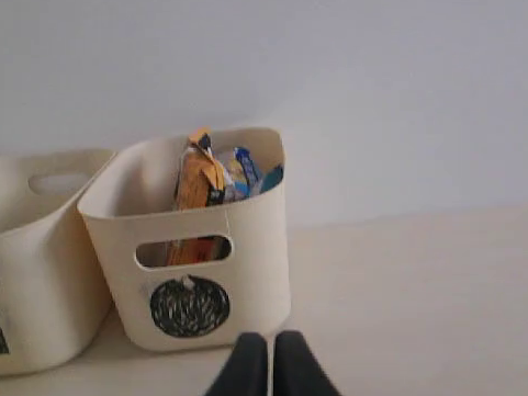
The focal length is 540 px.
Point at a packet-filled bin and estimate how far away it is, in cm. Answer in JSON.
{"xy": [200, 305], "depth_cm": 46.3}
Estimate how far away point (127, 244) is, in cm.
43.0
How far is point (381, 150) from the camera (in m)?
0.662
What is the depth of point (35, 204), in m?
0.661
